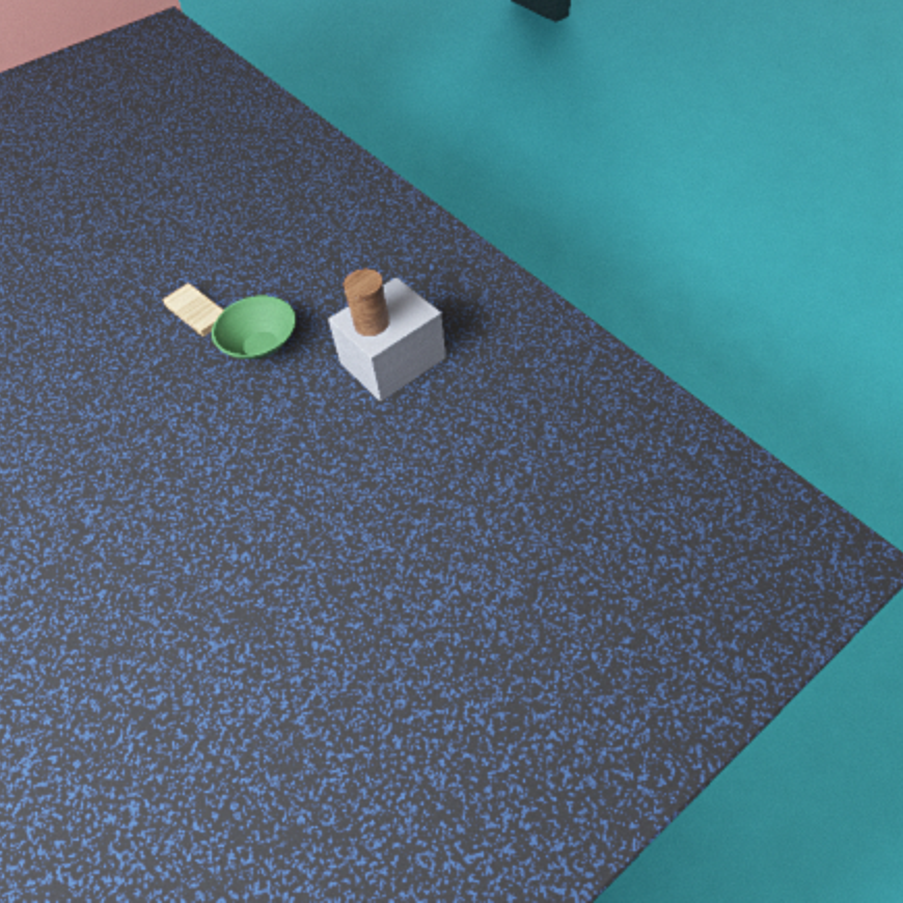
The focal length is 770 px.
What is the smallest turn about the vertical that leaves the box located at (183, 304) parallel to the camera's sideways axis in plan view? 43 degrees.
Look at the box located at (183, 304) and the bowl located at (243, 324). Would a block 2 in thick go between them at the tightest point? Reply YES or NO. NO.
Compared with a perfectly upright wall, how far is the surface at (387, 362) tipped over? 1 degree.
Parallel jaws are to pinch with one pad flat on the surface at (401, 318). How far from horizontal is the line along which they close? 89 degrees.
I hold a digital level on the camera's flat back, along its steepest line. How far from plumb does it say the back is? 55 degrees.
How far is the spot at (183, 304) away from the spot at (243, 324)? 3 in.
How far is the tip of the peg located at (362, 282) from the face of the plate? 2 in.
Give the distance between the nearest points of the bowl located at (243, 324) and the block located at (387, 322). 2 in.
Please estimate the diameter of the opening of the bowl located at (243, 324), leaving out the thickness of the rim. 3 in.
